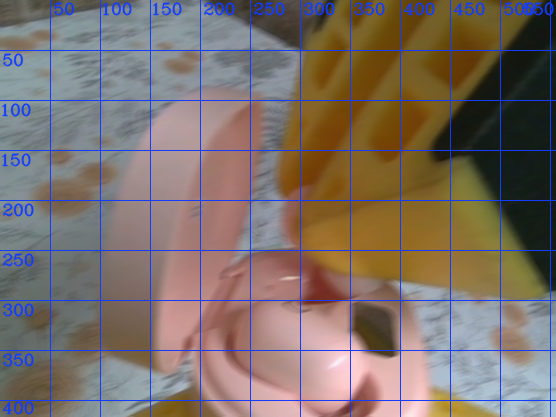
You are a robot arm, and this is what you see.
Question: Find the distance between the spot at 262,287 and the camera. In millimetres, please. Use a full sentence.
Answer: Looking through the camera, the spot at 262,287 is about 92 millimetres away.

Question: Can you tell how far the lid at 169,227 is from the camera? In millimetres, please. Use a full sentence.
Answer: The estimated depth of the lid at 169,227 from the camera is 58 millimetres.

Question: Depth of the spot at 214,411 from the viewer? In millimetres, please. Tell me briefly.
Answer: The spot at 214,411 is at a depth of 62 millimetres.

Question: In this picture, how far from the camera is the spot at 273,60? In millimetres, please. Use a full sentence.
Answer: The camera's distance to the spot at 273,60 comes out to 704 millimetres.

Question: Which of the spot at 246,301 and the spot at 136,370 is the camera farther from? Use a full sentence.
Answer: Comparing the spot at 136,370 and the spot at 246,301, the more distant object is the spot at 136,370.

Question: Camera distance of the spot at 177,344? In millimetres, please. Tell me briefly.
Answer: The spot at 177,344 is at a depth of 75 millimetres.

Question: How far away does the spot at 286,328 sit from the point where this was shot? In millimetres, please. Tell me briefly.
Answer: The spot at 286,328 is at a depth of 68 millimetres.

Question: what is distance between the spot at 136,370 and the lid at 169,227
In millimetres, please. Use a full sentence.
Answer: The actual distance between the spot at 136,370 and the lid at 169,227 is close to 269 millimetres.

